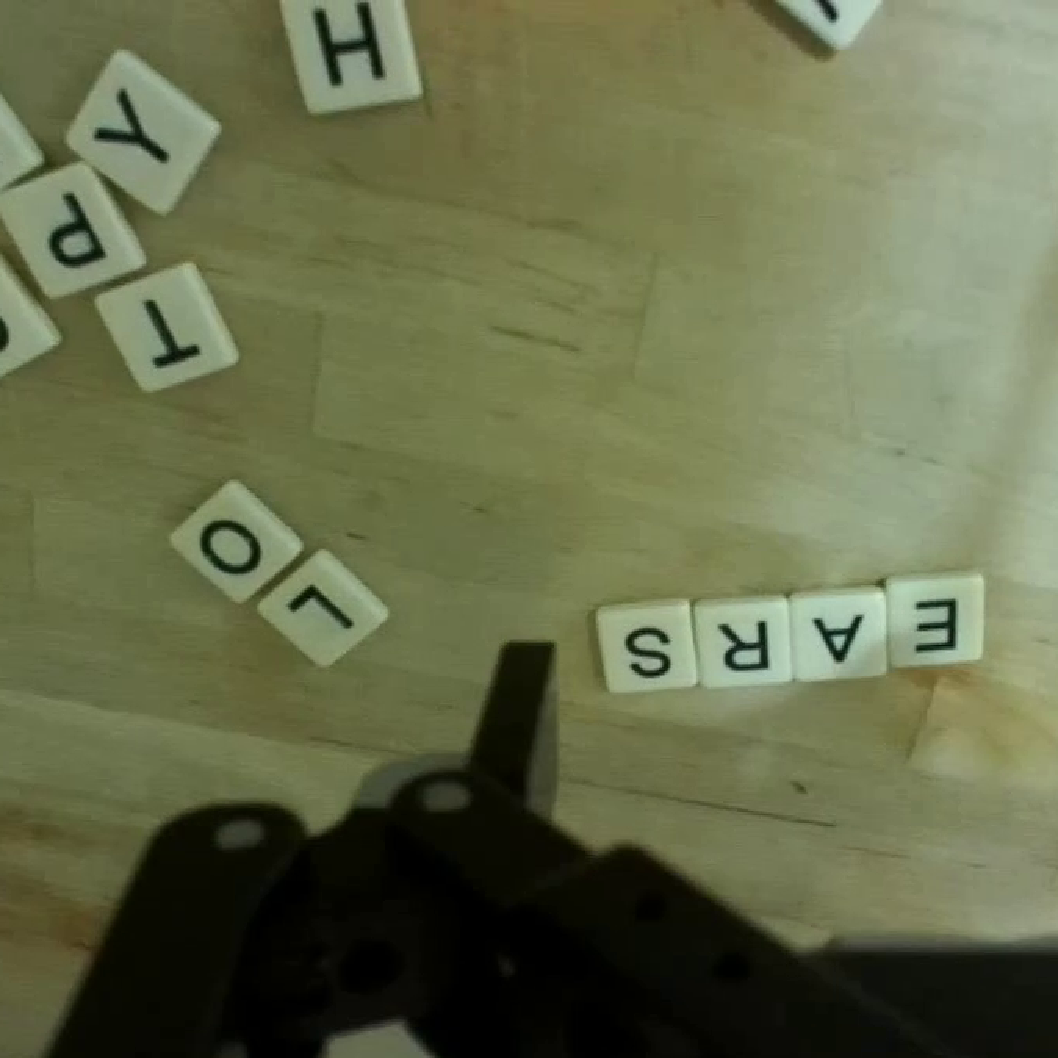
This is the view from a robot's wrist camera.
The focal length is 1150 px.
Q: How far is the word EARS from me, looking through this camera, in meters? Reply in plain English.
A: The z-distance from the camera to the word EARS is 0.226 metres.
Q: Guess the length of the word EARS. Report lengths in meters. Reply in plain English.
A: The longest side of the word EARS is approximately 0.076 metres.
